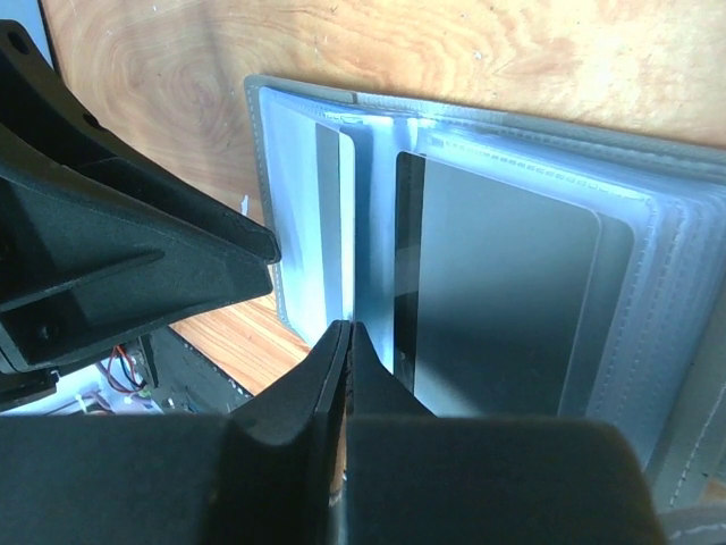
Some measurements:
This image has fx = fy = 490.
How far does the camera sit from point (643, 268)?
Answer: about 80 millimetres
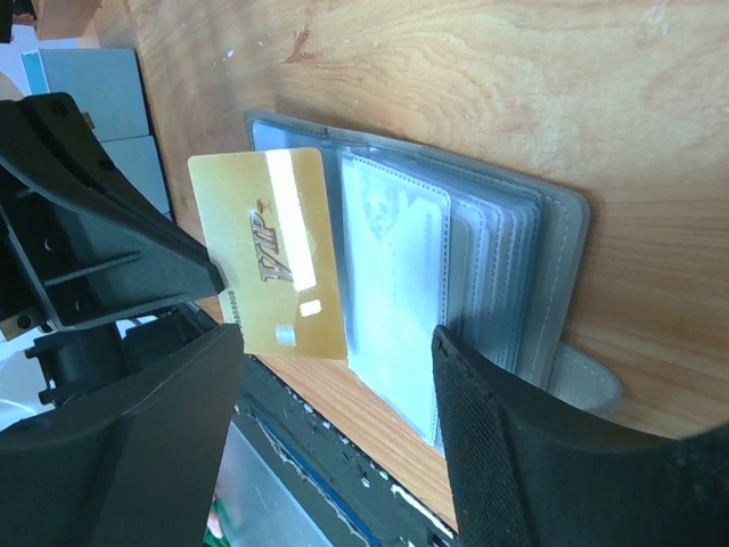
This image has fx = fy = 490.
How far does the camera sit from point (272, 417)?
Answer: about 401 millimetres
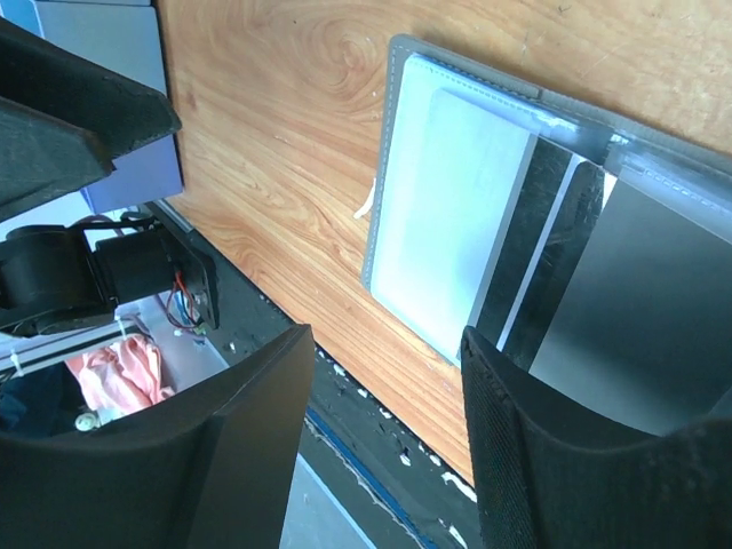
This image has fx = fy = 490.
How far does the camera sit from point (252, 148)?
Answer: about 297 millimetres
